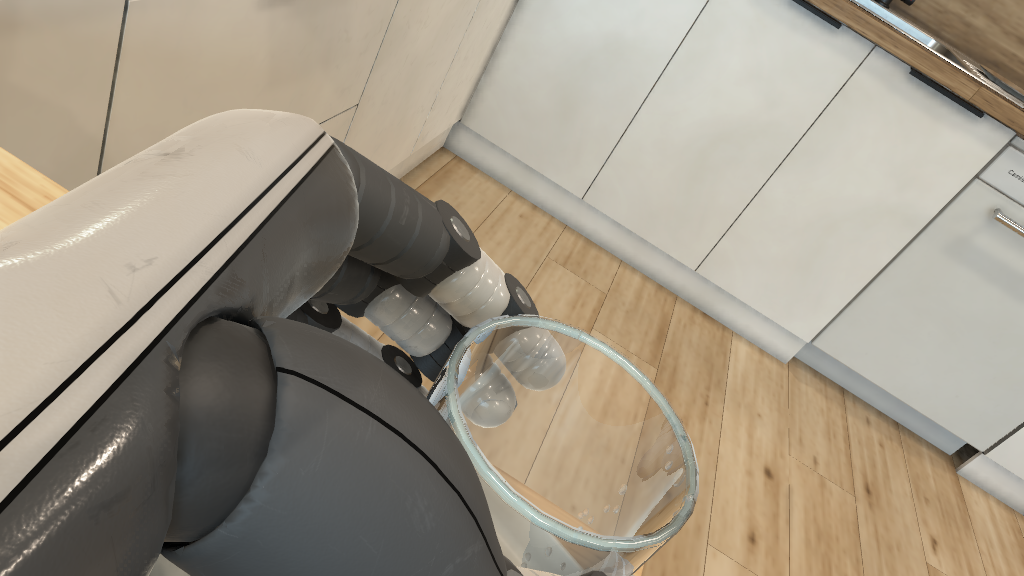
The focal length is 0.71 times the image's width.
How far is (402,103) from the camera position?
158.7 cm

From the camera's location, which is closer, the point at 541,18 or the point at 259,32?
the point at 259,32

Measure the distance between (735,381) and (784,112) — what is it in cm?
72.7

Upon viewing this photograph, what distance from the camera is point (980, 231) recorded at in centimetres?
188.0

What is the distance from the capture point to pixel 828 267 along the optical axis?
6.702ft

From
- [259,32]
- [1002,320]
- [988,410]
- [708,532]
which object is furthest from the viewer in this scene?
[988,410]

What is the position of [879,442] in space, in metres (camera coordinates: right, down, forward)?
(1.071, 0.450, 2.147)

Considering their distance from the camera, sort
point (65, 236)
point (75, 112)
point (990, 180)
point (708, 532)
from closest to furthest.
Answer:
1. point (65, 236)
2. point (75, 112)
3. point (708, 532)
4. point (990, 180)

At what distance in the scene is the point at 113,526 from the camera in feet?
0.262

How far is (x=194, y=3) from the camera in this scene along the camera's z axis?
74.9 cm

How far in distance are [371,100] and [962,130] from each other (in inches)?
55.60

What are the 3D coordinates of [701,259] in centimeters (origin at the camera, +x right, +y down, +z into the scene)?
(55.3, -8.3, 214.9)

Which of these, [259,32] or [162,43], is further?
[259,32]

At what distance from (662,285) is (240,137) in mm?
2164

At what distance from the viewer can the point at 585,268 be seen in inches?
83.05

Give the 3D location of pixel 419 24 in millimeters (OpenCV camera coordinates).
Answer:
(-175, -499, 1395)

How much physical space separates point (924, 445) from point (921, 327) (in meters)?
0.451

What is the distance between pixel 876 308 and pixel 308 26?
1.721 meters

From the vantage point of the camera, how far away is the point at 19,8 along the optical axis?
562 mm

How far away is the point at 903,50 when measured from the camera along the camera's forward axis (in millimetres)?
1720

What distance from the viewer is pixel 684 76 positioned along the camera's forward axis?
6.327 ft

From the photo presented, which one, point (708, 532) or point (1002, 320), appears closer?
point (708, 532)

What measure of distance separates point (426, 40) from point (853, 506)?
59.62 inches
